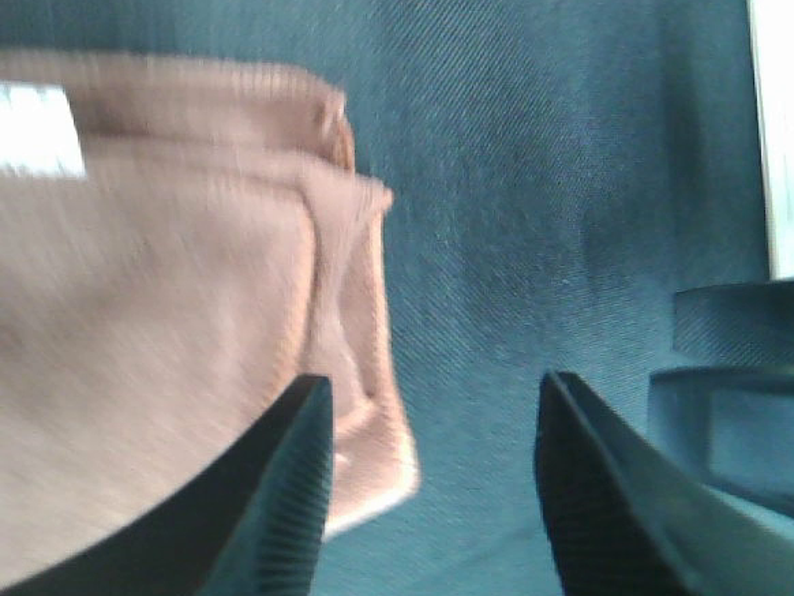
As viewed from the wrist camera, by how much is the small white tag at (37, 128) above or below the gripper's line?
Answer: 40mm up.
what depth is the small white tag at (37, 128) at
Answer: Roughly 167mm.
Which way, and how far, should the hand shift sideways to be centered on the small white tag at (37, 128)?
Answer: 96mm left.
